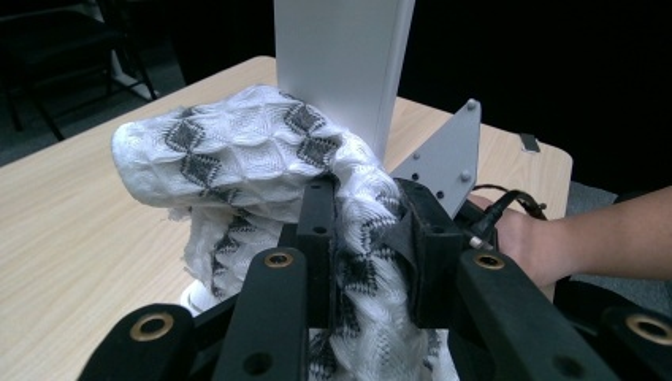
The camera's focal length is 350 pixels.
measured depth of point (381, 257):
8.1 centimetres
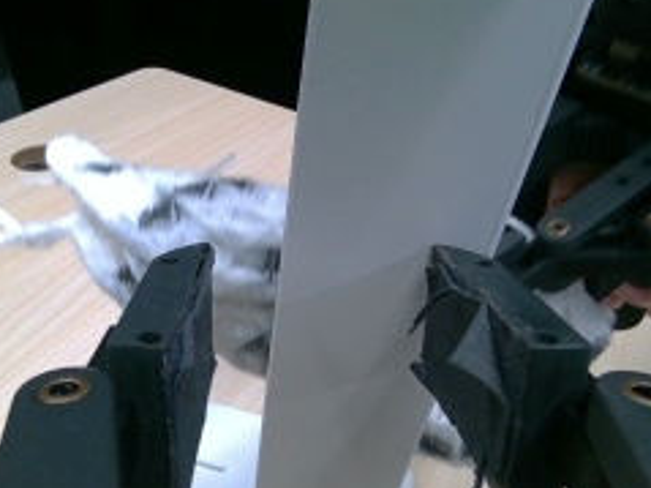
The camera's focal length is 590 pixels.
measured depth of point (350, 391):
14.4 centimetres
